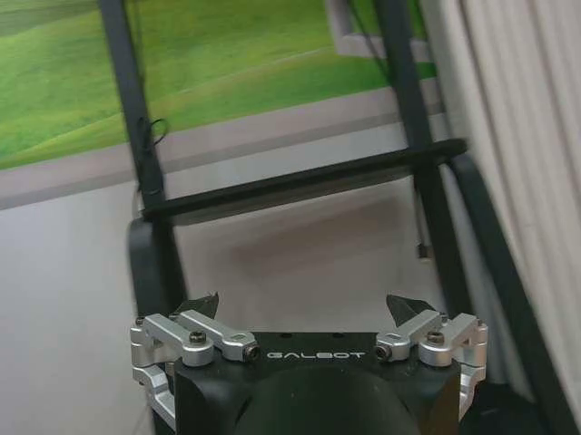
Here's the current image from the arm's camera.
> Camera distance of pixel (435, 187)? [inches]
27.4 in
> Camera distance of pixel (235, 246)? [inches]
30.9 in
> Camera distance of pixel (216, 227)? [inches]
30.9 in
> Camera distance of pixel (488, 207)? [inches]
21.7 in
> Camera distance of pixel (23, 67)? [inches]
30.5 in
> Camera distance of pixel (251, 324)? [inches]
30.9 in
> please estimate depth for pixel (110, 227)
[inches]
30.5 in
